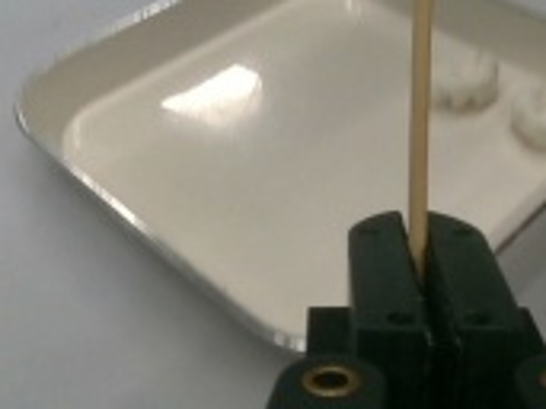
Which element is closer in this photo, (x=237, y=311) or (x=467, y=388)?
(x=467, y=388)

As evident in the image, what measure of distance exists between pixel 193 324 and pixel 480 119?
0.369ft

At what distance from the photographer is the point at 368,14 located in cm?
26.9

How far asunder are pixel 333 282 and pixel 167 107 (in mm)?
92

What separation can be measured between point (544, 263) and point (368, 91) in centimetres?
8.7

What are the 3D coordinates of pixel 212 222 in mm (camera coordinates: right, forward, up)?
(-17, 198, -5)

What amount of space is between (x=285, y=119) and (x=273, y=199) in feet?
0.12

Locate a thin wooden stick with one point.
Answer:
[423,55]

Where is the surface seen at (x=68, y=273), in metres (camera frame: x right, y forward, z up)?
(-0.054, 0.190, -0.019)

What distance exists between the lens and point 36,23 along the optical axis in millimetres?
282

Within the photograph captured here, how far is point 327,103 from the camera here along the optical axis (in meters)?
0.23

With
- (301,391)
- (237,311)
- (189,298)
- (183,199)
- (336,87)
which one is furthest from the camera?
(336,87)

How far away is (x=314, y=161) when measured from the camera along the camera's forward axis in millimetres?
212

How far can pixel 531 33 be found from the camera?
0.23m

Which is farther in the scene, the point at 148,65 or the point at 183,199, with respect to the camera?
the point at 148,65

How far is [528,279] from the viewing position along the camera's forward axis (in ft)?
0.58

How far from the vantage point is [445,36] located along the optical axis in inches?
9.93

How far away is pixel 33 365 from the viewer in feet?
0.56
